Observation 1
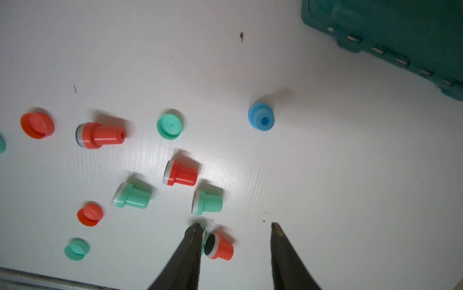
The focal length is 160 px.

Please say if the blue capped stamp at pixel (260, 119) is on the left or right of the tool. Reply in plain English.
Should be right.
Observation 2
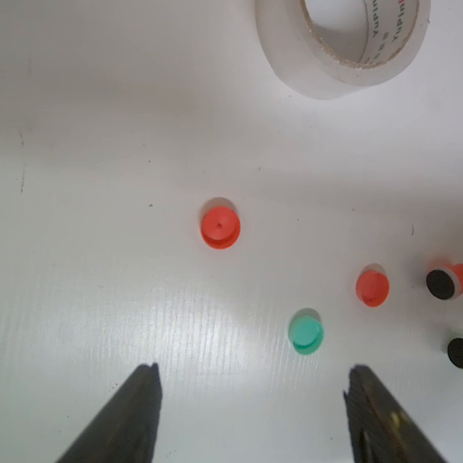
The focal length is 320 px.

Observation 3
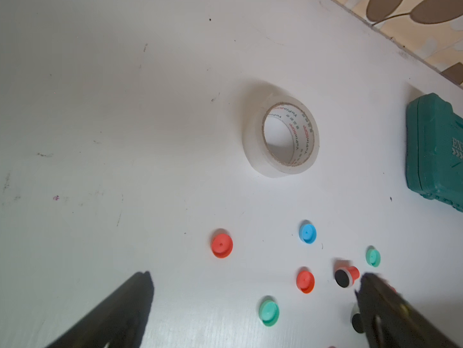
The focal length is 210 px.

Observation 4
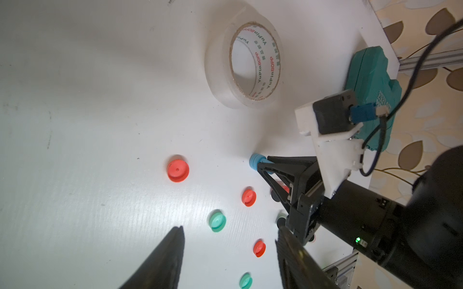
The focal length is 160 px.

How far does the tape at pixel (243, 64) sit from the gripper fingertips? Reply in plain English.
0.211m.
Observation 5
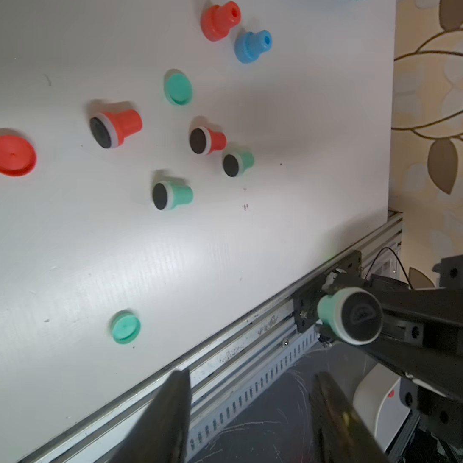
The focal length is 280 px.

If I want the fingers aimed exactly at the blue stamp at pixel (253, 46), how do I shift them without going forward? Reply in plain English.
0.002m to the right and 0.110m up should do it.
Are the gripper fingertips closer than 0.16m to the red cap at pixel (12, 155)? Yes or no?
no
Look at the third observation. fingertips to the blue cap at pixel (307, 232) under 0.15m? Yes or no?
no
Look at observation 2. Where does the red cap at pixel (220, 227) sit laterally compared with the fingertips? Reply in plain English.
Roughly 0.023m to the left for the red cap at pixel (220, 227).
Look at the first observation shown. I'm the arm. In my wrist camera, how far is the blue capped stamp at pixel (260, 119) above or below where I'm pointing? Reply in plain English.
Around 0.039m up, I think.
